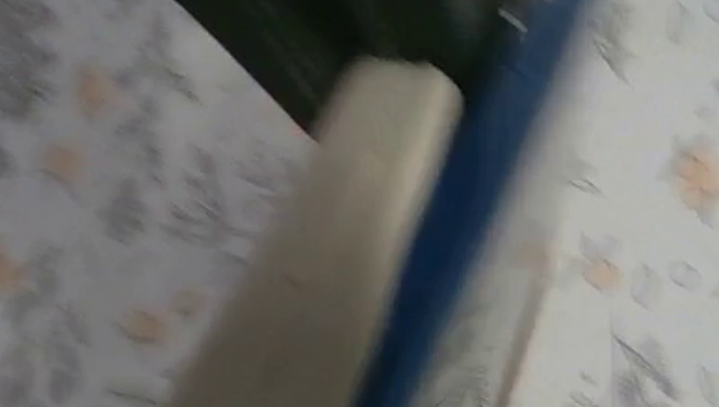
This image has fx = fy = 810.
Looking at this photo, what's the depth of the spot at pixel (675, 52) in centimetres? Reply in plain English.
Close to 25.2 cm.

Looking at this photo, what's the depth of the spot at pixel (705, 192) in centimetres? Reply in plain English.
Close to 24.6 cm.

Tell me the distance from the camera to the spot at pixel (10, 337). [centimetres] Reply in plain English.
Around 28.2 cm.

How much distance separates the camera from the spot at pixel (695, 90) in centimetres? Reply in plain English.
Somewhere near 25.0 cm.

At what distance from the camera does the spot at pixel (147, 385) appear in centimetres? Reply in plain English.
Depth: 27.1 cm.

If I drew a straight line from the spot at pixel (147, 385) to the spot at pixel (675, 52), how long would it be in centimetres? Reply in plain English.
That's roughly 19.9 cm.

Which one's nearer, the spot at pixel (528, 10) or the spot at pixel (547, 268)? Reply in plain English.
The spot at pixel (528, 10), it seems.

If you measured straight from the spot at pixel (695, 90) to the spot at pixel (705, 192) with a ruler, what would you get in centimetres? Reply in plain English.
Best guess: 3.0 cm.

